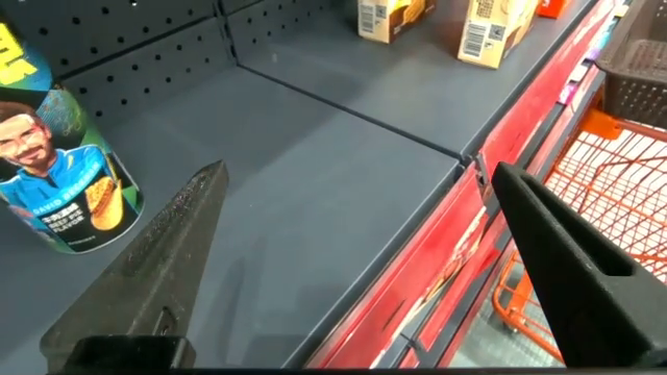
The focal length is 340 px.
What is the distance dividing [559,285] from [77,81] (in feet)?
1.18

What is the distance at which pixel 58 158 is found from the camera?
19.1 centimetres

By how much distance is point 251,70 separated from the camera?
1.211ft

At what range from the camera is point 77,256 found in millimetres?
223

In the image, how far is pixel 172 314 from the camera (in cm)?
8.2

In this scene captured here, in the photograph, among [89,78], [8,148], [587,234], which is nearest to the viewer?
[587,234]

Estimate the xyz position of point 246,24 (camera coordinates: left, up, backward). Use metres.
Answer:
(0.096, 0.182, -0.373)

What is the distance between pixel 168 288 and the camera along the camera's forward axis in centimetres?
7.9

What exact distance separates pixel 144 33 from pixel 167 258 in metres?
0.30

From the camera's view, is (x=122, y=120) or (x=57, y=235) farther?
(x=122, y=120)

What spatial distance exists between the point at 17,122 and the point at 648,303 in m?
0.25

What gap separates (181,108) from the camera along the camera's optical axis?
32.6 centimetres

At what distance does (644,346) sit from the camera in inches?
2.49

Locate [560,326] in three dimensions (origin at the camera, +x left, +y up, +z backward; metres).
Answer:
(-0.059, -0.035, -0.087)

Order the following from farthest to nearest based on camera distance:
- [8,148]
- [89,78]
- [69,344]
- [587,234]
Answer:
[89,78] → [8,148] → [587,234] → [69,344]

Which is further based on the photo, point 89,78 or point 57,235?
point 89,78

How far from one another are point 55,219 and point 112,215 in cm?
3.0

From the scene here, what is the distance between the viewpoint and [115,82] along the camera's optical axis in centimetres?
30.5

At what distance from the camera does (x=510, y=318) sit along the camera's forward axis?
99.1 centimetres

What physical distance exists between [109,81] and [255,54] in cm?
15.2

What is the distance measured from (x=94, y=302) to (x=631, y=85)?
664mm

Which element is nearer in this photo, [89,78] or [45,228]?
[45,228]

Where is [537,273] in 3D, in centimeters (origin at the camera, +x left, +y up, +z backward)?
(-5.8, -2.4, -9.7)
